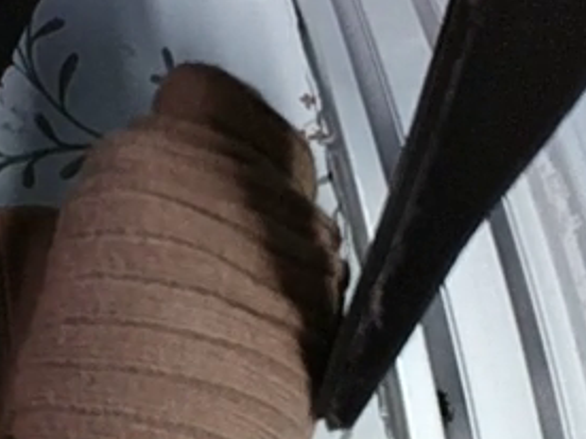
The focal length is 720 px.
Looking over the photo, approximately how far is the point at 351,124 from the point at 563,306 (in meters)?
0.073

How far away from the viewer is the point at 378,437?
0.464 ft

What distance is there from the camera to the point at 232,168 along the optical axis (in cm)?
9.8

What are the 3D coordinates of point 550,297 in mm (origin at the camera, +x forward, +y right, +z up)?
(179, 67, -20)

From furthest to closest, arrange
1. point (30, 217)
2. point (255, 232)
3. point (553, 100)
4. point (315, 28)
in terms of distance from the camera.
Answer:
point (315, 28), point (30, 217), point (255, 232), point (553, 100)

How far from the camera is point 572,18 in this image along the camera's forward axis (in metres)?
0.070

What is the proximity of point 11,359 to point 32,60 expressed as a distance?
6.6 cm

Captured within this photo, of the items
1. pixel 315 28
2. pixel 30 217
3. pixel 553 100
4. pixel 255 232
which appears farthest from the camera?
pixel 315 28

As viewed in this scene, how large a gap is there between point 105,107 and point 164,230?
0.065 m

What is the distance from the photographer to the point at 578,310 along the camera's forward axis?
0.181m

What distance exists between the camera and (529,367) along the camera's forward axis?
168 mm

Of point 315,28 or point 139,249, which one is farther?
point 315,28

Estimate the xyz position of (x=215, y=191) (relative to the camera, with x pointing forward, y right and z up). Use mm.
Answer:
(94, -10, 4)

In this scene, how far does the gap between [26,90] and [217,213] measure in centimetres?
6.8

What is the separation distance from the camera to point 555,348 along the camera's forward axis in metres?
0.173

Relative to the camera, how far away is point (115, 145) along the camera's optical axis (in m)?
0.095

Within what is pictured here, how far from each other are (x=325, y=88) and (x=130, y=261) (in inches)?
3.93

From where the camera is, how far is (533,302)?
0.578 feet

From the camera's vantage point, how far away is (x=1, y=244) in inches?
4.49

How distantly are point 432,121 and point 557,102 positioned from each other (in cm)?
1.4

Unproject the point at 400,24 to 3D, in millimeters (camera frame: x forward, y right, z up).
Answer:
(199, 31, 54)

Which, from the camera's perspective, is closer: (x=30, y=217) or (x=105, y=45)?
(x=30, y=217)

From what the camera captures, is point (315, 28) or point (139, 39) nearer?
point (139, 39)
